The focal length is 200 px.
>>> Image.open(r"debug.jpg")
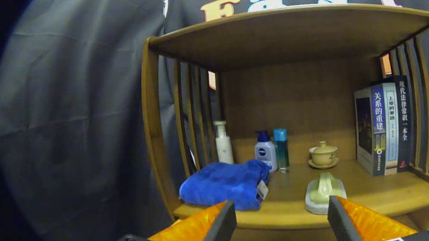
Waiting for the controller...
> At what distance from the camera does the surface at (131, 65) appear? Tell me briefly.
Somewhere near 106.4 centimetres.
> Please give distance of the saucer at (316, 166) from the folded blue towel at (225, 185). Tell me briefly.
I get 29.2 centimetres.
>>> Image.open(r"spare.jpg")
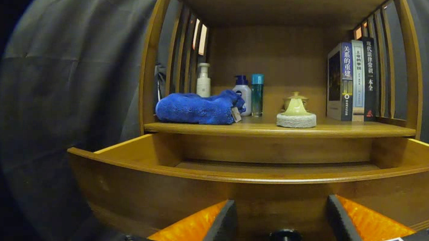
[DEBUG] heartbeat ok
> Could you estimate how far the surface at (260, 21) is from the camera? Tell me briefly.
About 60.0 centimetres from the camera.
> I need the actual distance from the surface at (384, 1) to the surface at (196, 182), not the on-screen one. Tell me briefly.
I get 60.7 centimetres.
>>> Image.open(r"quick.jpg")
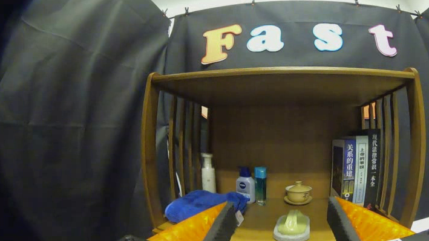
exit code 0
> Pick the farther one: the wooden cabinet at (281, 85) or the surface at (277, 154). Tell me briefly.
The surface at (277, 154) is further away.
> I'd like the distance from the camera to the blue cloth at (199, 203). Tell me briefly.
Roughly 46.8 centimetres.
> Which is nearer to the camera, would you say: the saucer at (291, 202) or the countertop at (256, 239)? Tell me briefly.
I'd say the countertop.
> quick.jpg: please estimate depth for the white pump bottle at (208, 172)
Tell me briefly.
63.1 centimetres from the camera.
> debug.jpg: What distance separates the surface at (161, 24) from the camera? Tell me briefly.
Depth: 141.5 centimetres.
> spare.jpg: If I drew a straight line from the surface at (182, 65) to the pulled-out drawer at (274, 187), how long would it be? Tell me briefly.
It comes to 48.9 centimetres.
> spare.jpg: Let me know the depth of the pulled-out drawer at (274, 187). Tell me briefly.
About 14.0 centimetres from the camera.
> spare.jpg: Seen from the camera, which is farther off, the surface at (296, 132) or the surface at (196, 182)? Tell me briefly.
The surface at (296, 132) is deeper.
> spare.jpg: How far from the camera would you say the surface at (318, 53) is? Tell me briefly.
Approximately 59.5 centimetres.
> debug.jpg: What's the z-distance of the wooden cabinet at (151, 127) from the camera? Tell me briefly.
The depth is 36.8 centimetres.
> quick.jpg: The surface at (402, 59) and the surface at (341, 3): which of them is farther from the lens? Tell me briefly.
Looks like the surface at (341, 3).
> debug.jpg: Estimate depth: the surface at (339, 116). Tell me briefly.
Its depth is about 52.5 centimetres.
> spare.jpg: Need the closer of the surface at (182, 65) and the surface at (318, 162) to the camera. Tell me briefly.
The surface at (318, 162), by the look of it.
